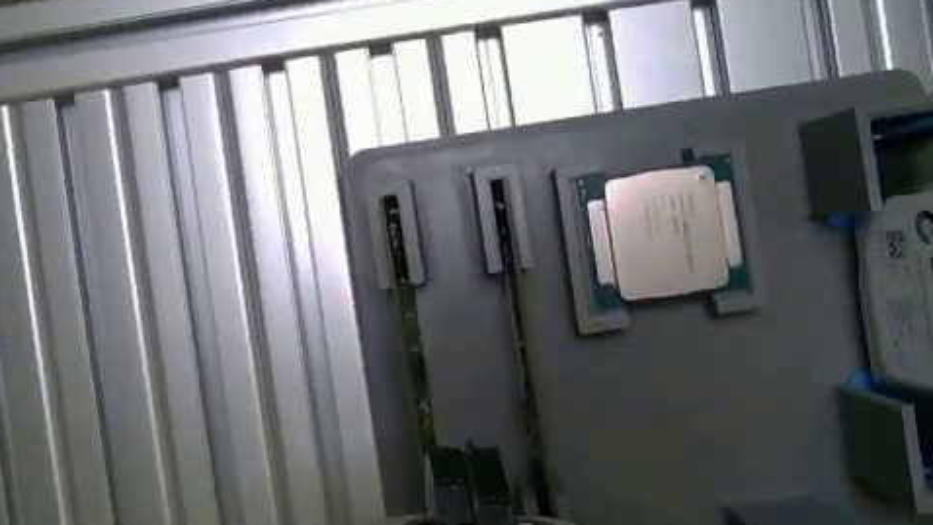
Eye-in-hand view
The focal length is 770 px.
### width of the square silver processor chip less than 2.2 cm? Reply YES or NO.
NO

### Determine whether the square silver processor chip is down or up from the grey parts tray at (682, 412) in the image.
up

